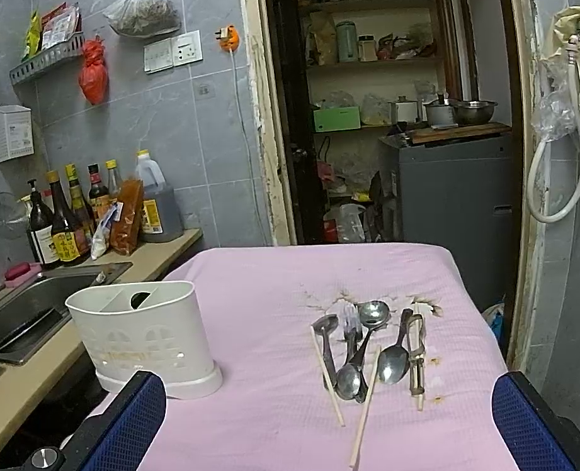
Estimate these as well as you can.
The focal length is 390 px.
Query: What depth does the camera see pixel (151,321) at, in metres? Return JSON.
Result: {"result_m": 0.395}
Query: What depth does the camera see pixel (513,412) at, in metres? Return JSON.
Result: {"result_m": 0.085}
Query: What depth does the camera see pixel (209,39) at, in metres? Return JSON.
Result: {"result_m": 0.913}
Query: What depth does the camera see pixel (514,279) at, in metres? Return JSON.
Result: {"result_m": 1.068}
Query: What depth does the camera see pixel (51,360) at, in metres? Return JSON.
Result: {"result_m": 0.518}
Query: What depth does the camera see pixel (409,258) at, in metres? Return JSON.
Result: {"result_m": 0.680}
